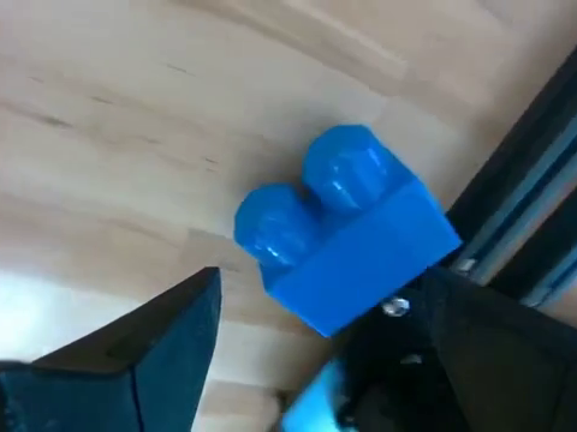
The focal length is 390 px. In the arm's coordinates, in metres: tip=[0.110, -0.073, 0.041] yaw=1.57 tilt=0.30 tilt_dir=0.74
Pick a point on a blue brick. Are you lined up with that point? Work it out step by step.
Blue brick: at (349, 234)
Spot straight below the gripper: (301, 226)
Offset right in the image ≈ 0.015 m
Offset up in the image ≈ -0.002 m
Image right, in the arm's axes = (cos(yaw), sin(yaw)) = (cos(1.57), sin(1.57)) = (0.001, 1.000)
Image up, in the arm's axes = (-sin(yaw), cos(yaw)) = (-1.000, 0.001)
Move = offset right × image right + offset up × image up = 0.015 × (0.001, 1.000) + (-0.002) × (-1.000, 0.001) = (0.002, 0.015) m
New position = tip + move = (0.110, -0.073) + (0.002, 0.015) = (0.112, -0.058) m
Length of the move = √(0.002² + 0.015²) = 0.015 m
Lined up (within 0.02 m)? 0.015 < 0.02, so yes
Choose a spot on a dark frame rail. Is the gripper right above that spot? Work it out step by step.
Dark frame rail: at (571, 180)
Spot straight below the gripper: (301, 226)
Offset right in the image ≈ 0.126 m
Offset up in the image ≈ -0.004 m
Image right, in the arm's axes = (cos(yaw), sin(yaw)) = (cos(1.57), sin(1.57)) = (0.001, 1.000)
Image up, in the arm's axes = (-sin(yaw), cos(yaw)) = (-1.000, 0.001)
Move = offset right × image right + offset up × image up = 0.126 × (0.001, 1.000) + (-0.004) × (-1.000, 0.001) = (0.004, 0.126) m
New position = tip + move = (0.110, -0.073) + (0.004, 0.126) = (0.114, 0.053) m
Length of the move = √(0.004² + 0.126²) = 0.126 m
Lined up (within 0.02 m)? 0.126 ≥ 0.02, so no
